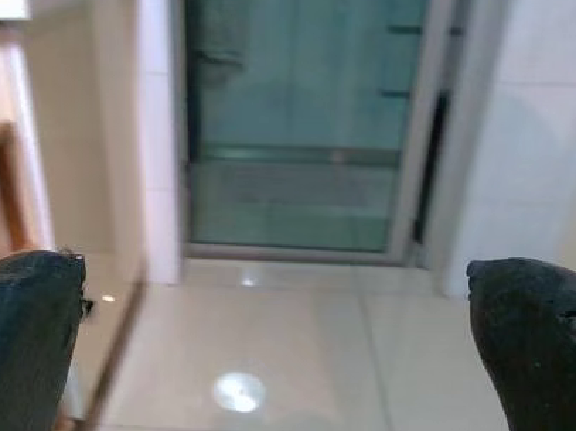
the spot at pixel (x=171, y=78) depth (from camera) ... 1.168 m
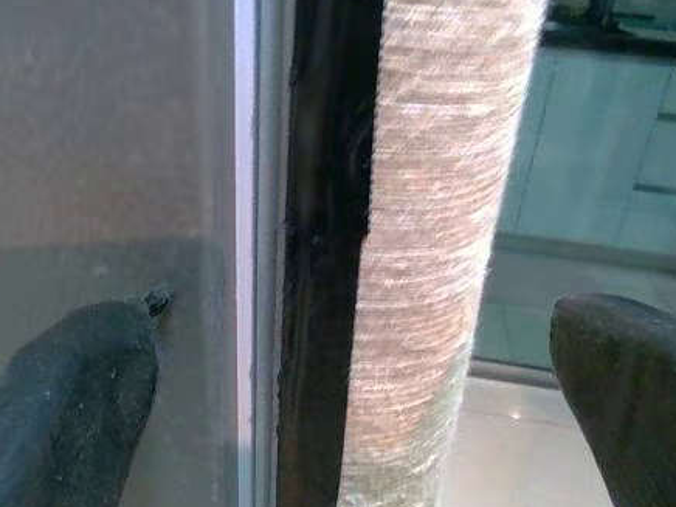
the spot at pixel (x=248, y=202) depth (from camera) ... 0.087 m
